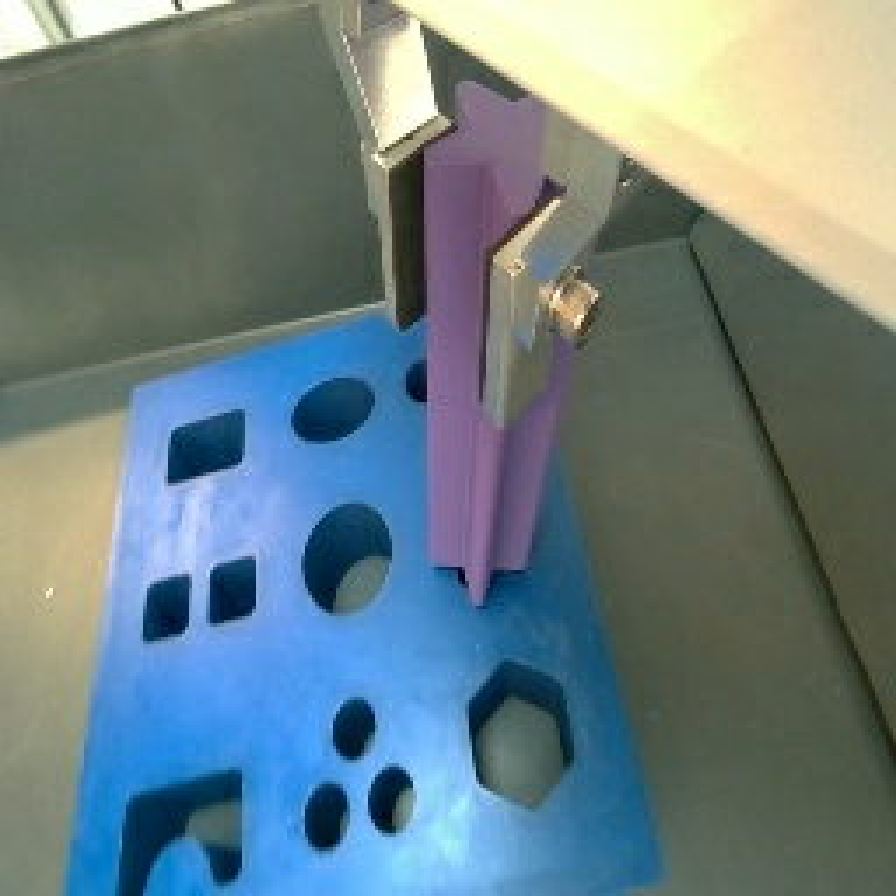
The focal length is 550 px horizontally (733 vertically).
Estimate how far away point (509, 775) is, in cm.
25.4
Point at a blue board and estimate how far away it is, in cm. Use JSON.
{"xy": [267, 495], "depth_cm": 27.8}
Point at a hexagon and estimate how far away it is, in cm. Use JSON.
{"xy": [519, 736], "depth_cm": 26.0}
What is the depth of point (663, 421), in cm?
32.2
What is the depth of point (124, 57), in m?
0.29
